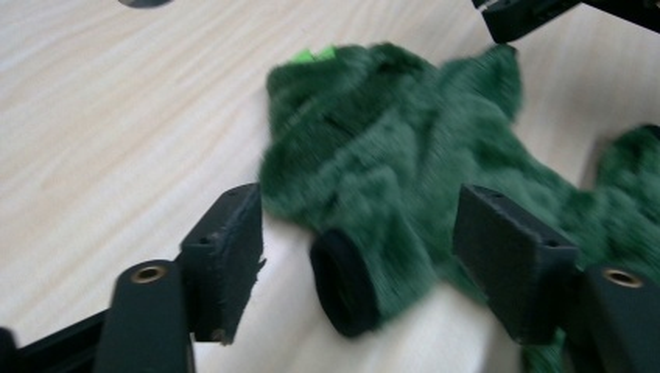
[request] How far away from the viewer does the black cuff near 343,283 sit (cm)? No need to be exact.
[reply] The camera is 14 centimeters from the black cuff near 343,283.
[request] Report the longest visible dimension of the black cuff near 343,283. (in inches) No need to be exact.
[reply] I'd guess 2 inches.
